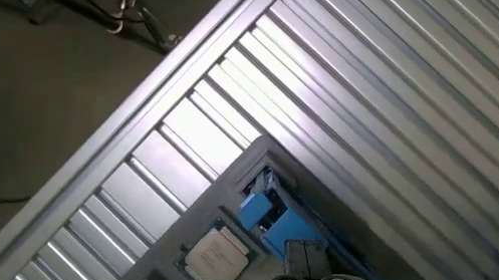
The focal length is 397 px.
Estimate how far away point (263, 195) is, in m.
0.189
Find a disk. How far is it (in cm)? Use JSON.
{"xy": [265, 213], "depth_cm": 18.3}
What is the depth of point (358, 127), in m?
0.346
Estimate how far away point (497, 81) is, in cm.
34.6
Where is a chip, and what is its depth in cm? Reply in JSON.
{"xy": [214, 256], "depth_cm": 31.9}
